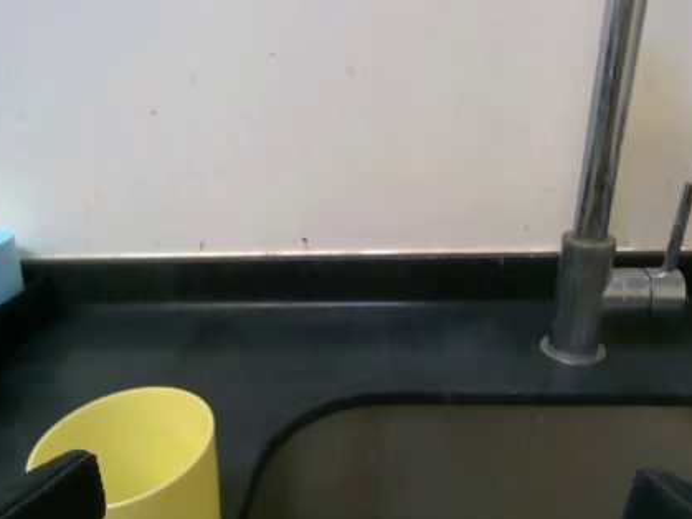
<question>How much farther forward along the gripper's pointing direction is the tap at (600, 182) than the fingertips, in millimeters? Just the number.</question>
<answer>282</answer>
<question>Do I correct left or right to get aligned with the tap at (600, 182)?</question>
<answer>right</answer>
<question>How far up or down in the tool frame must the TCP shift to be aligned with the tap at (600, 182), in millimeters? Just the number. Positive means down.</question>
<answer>25</answer>
